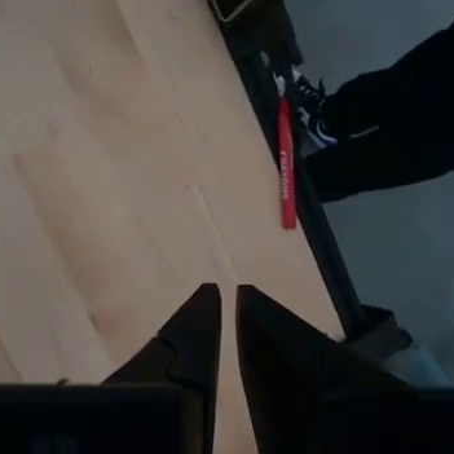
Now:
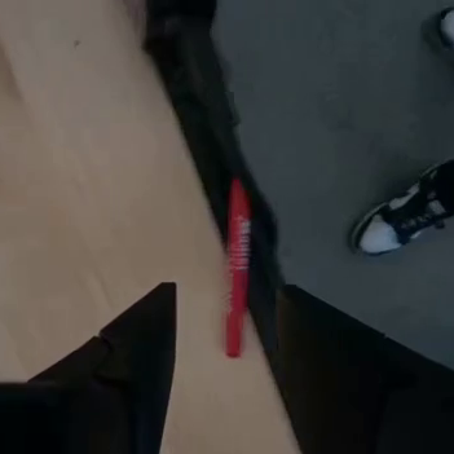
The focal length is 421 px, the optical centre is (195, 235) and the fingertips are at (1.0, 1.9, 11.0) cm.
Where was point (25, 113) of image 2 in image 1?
[139, 64]
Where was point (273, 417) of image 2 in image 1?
[314, 271]
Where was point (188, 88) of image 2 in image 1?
[247, 52]
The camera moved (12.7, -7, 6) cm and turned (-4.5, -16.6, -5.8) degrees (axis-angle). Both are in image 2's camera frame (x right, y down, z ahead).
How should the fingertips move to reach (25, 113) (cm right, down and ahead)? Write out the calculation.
In image 1: (139, 64)
Lens distortion: small
With the camera's turn undone = (139, 64) rotated by (4.5, 16.6, 5.8) degrees = (282, 23)
Shift in x = 282 - 25 = 257 px
Pixels from centre = 282 - 195 = 87 px
Depth = (focal length * move right - pixels from centre * move ahead) / shift = (421 * 12.7 - 87 * 6) / 257 = (5346.7 - 522) / 257 = 4824.7 / 257 = 18.8 cm
Right of the camera = (x - centre x) * depth / focal length = (25 - 195) * 18.8 / 421 = -7.6 cm
Down from the camera = (y - centre y) * depth / focal length = (113 - 235) * 18.8 / 421 = -5.4 cm
From the fingertips = (right, down, depth) - fingertips = (-7.6, -5.4, 18.8) - (1.0, 1.9, 11.0) = (-8.6, -7.3, 7.8) cm
Between the fingers? no
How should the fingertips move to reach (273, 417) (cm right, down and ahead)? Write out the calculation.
In image 1: (314, 271)
Lens distortion: small
With the camera's turn undone = (314, 271) rotated by (4.5, 16.6, 5.8) degrees = (457, 260)
Shift in x = 457 - 273 = 184 px
Pixels from centre = 457 - 195 = 262 px
Depth = (focal length * move right - pixels from centre * move ahead) / shift = (421 * 12.7 - 262 * 6) / 184 = (5346.7 - 1572) / 184 = 3774.7 / 184 = 20.5 cm
Right of the camera = (x - centre x) * depth / focal length = (273 - 195) * 20.5 / 421 = 3.8 cm
Down from the camera = (y - centre y) * depth / focal length = (417 - 235) * 20.5 / 421 = 8.9 cm
From the fingertips = (right, down, depth) - fingertips = (3.8, 8.9, 20.5) - (1.0, 1.9, 11.0) = (2.8, 7.0, 9.5) cm
Between the fingers? no
